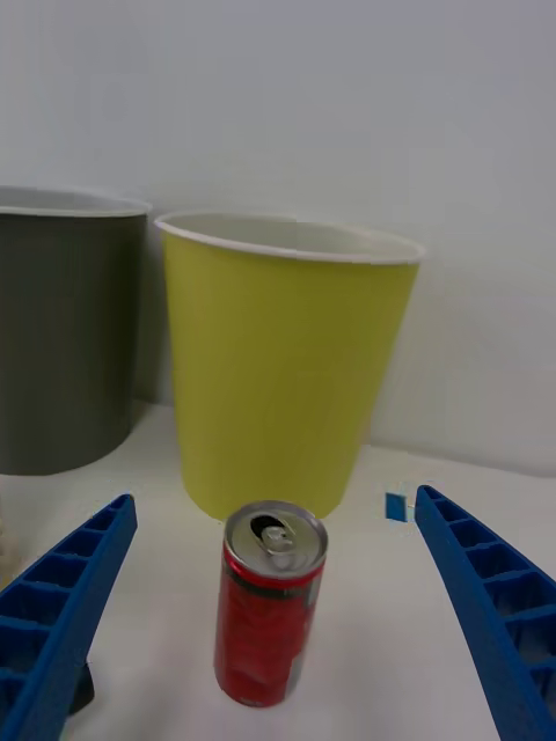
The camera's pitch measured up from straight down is 67 deg.
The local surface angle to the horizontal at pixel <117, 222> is 79 deg.
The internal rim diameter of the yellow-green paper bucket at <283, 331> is 6.9in.
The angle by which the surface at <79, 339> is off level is 83 deg.
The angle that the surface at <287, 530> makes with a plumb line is 87 deg.
